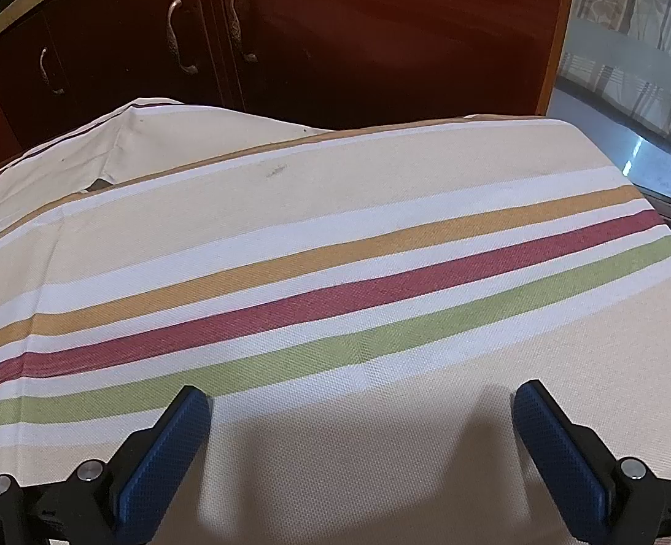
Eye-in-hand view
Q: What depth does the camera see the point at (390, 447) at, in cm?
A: Estimated at 10.0cm.
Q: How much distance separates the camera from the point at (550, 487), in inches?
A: Roughly 2.9in.
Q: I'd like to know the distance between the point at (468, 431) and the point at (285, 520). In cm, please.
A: Close to 6.0cm.
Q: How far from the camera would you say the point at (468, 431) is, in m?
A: 0.101m.
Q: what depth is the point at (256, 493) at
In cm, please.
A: Roughly 9.5cm.
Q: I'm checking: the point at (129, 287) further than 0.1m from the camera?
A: Yes
